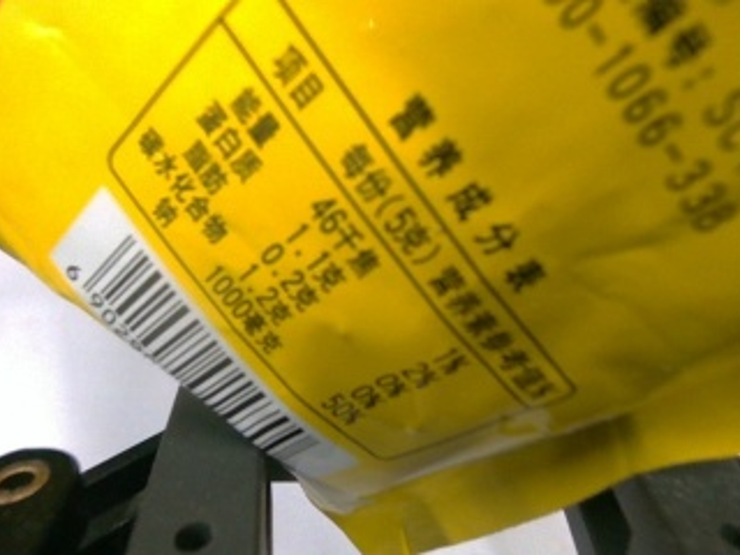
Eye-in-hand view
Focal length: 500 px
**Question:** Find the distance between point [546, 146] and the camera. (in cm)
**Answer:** 4.4

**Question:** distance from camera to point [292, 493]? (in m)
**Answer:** 0.146

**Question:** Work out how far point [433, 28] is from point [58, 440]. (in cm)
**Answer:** 17.9

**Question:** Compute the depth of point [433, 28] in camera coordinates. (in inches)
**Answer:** 1.6

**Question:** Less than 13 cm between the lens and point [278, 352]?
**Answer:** Yes

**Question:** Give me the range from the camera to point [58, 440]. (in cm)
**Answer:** 16.2

